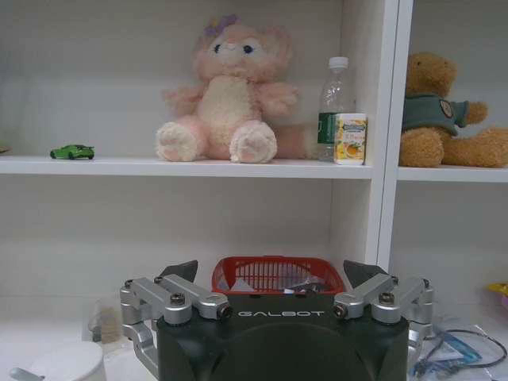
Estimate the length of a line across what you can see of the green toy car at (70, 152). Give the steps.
Actual size ≈ 7.7 cm
Endpoints: (50, 152), (94, 152)
Size in the image = 94 − 50 = 44 px
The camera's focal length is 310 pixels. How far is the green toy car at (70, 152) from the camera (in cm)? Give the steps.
Distance from the camera = focal length × actual size ÷ size in the image = 310 × 7.7 ÷ 44 = 54.2 cm
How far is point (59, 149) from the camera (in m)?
0.53
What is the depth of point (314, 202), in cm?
71.9
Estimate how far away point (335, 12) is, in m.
0.65
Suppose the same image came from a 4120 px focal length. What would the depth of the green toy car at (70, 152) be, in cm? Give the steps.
Distance from the camera = focal length × actual size ÷ size in the image = 4120 × 7.7 ÷ 44 = 721.0 cm
